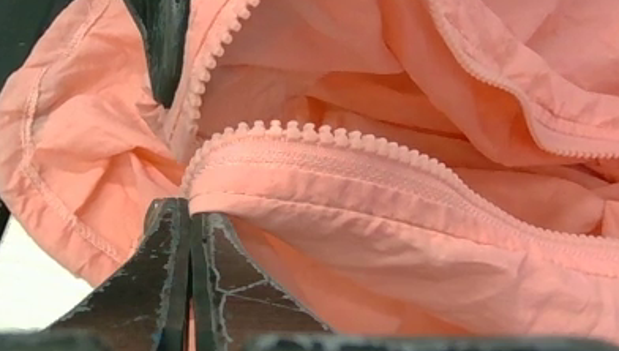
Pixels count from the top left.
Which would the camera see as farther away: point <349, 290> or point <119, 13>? Point <119, 13> lies farther out.
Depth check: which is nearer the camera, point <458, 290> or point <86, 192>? Point <458, 290> is nearer the lens.
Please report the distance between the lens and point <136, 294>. Approximately 8.9 cm.
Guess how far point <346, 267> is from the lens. 15.8 cm from the camera.
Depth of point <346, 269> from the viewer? About 15.9 cm.
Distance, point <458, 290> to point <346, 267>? That's roughly 3.0 cm.
